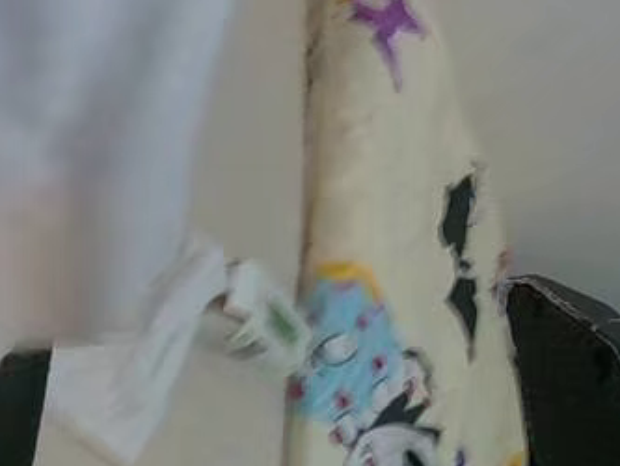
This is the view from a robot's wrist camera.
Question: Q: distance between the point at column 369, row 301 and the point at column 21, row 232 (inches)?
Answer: 21.0 in

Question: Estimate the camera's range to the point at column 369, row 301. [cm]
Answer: 59.9 cm

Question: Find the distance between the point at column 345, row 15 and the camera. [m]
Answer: 0.736 m

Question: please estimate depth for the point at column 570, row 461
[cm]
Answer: 8.6 cm

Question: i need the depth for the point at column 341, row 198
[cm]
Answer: 61.1 cm

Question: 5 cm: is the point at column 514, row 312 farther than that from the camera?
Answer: yes

